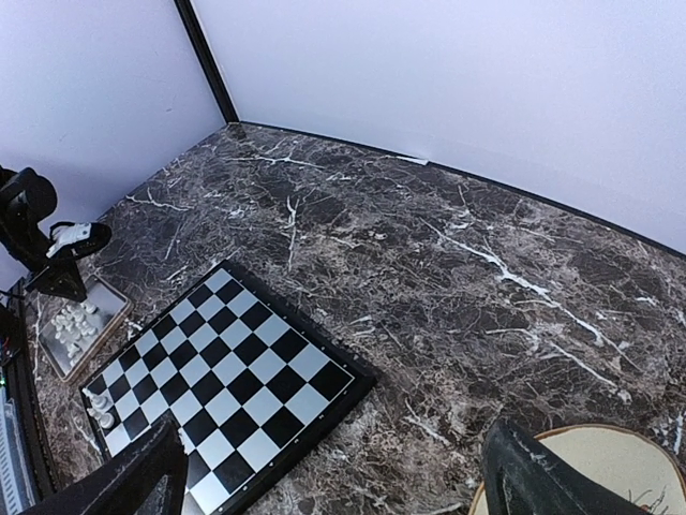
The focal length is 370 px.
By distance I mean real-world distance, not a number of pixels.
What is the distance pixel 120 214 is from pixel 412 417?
758 millimetres

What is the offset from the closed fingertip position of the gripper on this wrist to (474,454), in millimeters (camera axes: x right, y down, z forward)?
(119, 114, 172)

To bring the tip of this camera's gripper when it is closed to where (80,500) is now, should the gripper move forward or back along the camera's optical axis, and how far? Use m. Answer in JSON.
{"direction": "back", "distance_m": 0.044}

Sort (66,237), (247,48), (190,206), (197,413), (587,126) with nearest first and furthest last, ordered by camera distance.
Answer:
1. (197,413)
2. (587,126)
3. (66,237)
4. (190,206)
5. (247,48)

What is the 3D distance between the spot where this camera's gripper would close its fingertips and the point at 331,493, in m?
0.234

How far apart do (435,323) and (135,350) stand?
371 millimetres

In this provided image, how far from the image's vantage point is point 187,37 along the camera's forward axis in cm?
80.3

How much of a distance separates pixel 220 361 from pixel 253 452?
116 mm

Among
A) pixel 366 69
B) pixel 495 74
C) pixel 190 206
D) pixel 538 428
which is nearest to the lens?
pixel 538 428

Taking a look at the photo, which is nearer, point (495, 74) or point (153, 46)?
point (495, 74)

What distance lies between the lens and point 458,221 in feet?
1.515

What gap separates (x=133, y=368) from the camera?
1.313 feet

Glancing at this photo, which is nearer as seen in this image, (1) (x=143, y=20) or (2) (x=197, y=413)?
(2) (x=197, y=413)

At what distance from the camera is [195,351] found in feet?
1.305

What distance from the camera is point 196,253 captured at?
0.557m

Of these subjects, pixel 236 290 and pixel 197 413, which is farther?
pixel 236 290

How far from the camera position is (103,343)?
45.3 cm

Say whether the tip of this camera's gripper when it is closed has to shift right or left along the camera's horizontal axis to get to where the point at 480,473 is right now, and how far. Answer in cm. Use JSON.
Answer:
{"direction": "right", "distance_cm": 12.2}

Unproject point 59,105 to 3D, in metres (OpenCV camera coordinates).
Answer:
(-0.640, -0.356, 0.643)

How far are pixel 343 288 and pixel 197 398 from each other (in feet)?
0.684

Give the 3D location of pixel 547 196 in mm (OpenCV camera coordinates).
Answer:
(315, -90, 474)

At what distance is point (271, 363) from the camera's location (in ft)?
1.193

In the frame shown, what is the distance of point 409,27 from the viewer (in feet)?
1.486

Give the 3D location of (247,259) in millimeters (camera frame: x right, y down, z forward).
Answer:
(-123, 1, 514)

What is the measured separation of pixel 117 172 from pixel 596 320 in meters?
1.013

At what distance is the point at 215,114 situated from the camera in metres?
0.966

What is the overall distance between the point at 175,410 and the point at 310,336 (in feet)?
0.555
